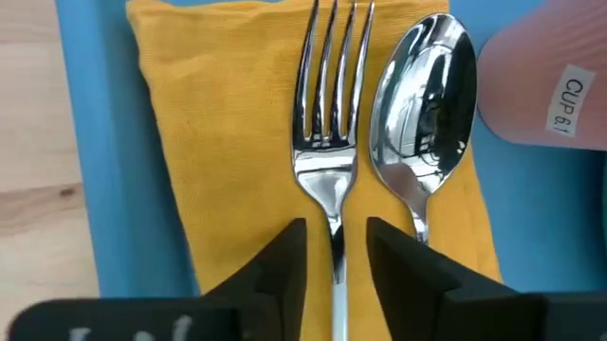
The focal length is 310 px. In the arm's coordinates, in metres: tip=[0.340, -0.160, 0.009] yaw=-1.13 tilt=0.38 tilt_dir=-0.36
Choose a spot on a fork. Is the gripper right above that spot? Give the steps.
Fork: pixel (325, 161)
Spot straight below the gripper: (334, 226)
Offset right in the image ≈ -0.002 m
Offset up in the image ≈ 0.023 m
Image right, in the arm's axes = (cos(yaw), sin(yaw)) = (cos(-1.13), sin(-1.13)) = (0.427, -0.904)
Image up, in the arm's axes = (-sin(yaw), cos(yaw)) = (0.904, 0.427)
Move = offset right × image right + offset up × image up = -0.002 × (0.427, -0.904) + 0.023 × (0.904, 0.427) = (0.020, 0.012) m
New position = tip + move = (0.340, -0.160) + (0.020, 0.012) = (0.360, -0.148) m
Distance to move = √(0.020² + 0.012²) = 0.023 m
Lined up (within 0.02 m)? 0.023 ≥ 0.02, so no
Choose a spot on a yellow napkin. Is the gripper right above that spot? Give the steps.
Yellow napkin: pixel (219, 142)
Spot straight below the gripper: (334, 226)
Offset right in the image ≈ -0.039 m
Offset up in the image ≈ 0.030 m
Image right, in the arm's axes = (cos(yaw), sin(yaw)) = (cos(-1.13), sin(-1.13)) = (0.427, -0.904)
Image up, in the arm's axes = (-sin(yaw), cos(yaw)) = (0.904, 0.427)
Move = offset right × image right + offset up × image up = -0.039 × (0.427, -0.904) + 0.030 × (0.904, 0.427) = (0.010, 0.048) m
New position = tip + move = (0.340, -0.160) + (0.010, 0.048) = (0.350, -0.112) m
Distance to move = √(0.010² + 0.048²) = 0.049 m
Lined up (within 0.02 m)? 0.049 ≥ 0.02, so no
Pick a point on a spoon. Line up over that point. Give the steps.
Spoon: pixel (422, 124)
Spot straight below the gripper: (334, 226)
Offset right in the image ≈ 0.036 m
Offset up in the image ≈ 0.037 m
Image right, in the arm's axes = (cos(yaw), sin(yaw)) = (cos(-1.13), sin(-1.13)) = (0.427, -0.904)
Image up, in the arm's axes = (-sin(yaw), cos(yaw)) = (0.904, 0.427)
Move = offset right × image right + offset up × image up = 0.036 × (0.427, -0.904) + 0.037 × (0.904, 0.427) = (0.049, -0.017) m
New position = tip + move = (0.340, -0.160) + (0.049, -0.017) = (0.389, -0.177) m
Distance to move = √(0.049² + (-0.017)²) = 0.052 m
Lined up already (within 0.02 m)? 0.052 ≥ 0.02, so no
